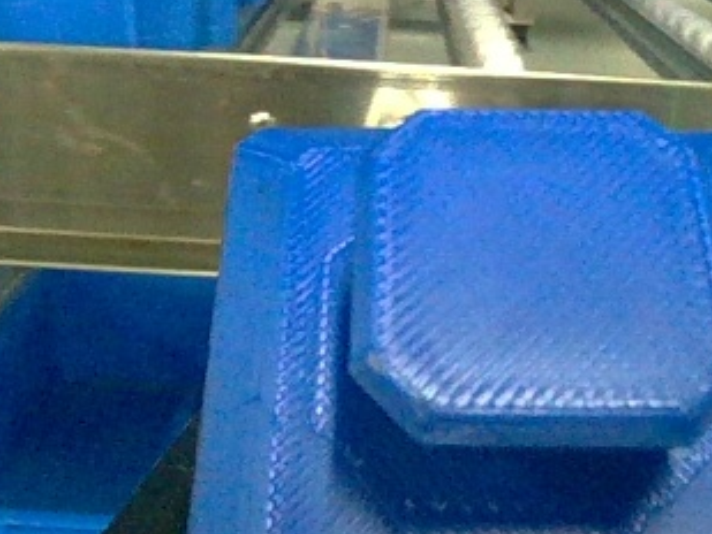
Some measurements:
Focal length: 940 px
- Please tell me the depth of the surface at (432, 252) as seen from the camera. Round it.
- It's about 6 cm away.
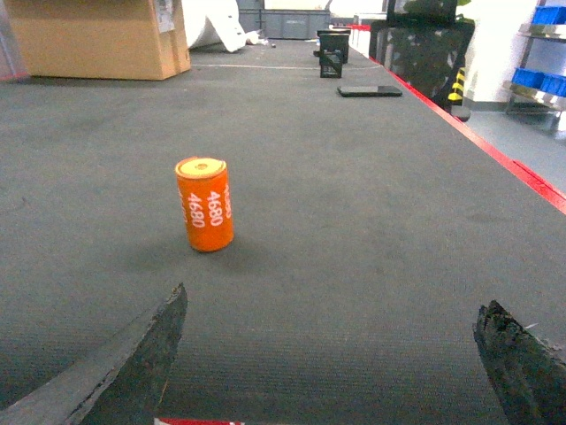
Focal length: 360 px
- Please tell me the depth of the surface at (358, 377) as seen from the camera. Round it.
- It's about 25 cm away.
